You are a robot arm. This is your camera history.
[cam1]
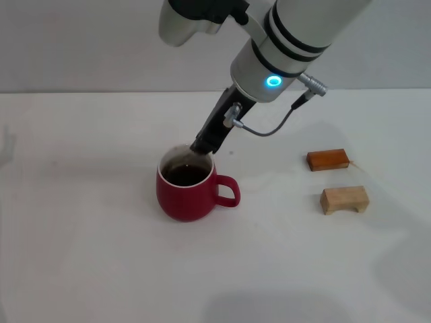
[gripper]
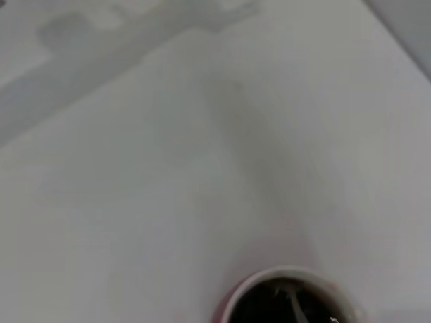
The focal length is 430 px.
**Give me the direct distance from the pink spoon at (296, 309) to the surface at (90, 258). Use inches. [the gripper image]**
6.2

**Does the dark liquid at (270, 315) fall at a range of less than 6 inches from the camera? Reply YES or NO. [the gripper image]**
NO.

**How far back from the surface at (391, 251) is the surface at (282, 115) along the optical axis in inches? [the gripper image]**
2.2

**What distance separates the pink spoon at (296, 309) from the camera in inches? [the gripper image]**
10.2

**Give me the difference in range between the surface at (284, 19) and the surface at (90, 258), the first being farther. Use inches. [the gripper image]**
4.8

